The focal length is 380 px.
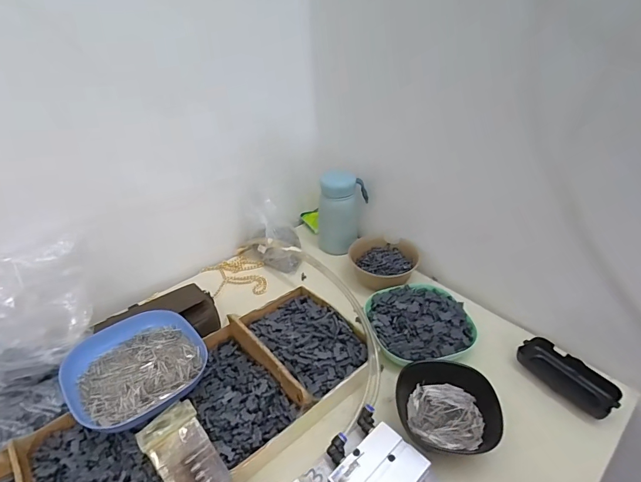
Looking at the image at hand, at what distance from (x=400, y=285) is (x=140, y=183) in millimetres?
609

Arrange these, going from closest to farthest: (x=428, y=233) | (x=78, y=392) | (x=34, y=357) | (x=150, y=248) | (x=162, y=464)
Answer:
1. (x=162, y=464)
2. (x=78, y=392)
3. (x=34, y=357)
4. (x=428, y=233)
5. (x=150, y=248)

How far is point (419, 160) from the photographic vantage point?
1.865 ft

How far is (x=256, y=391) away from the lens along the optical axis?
0.439 m

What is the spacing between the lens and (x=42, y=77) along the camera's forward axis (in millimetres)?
759

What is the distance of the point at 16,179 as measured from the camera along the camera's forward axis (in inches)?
29.74

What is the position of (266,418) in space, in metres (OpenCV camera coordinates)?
(-0.060, 0.194, 0.420)

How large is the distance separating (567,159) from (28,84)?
36.28 inches

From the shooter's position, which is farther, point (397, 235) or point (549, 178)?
point (397, 235)

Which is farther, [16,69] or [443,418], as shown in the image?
[16,69]

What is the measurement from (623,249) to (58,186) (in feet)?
3.057

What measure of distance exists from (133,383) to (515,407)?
0.448 metres

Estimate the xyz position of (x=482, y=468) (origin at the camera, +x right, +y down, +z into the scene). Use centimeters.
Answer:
(17.4, 24.5, 41.3)

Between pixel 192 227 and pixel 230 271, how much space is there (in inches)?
9.76

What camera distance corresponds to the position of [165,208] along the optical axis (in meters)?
0.863

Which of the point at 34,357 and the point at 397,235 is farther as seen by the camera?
the point at 397,235

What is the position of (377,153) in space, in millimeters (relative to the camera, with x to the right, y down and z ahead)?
(94, -146, 636)

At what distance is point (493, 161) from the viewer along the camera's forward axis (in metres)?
0.443

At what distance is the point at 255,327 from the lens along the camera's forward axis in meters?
0.526

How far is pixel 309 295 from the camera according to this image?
0.570 metres

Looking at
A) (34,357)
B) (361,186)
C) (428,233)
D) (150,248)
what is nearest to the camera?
(34,357)

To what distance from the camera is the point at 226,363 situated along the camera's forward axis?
0.495 meters

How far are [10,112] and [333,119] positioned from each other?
0.625m
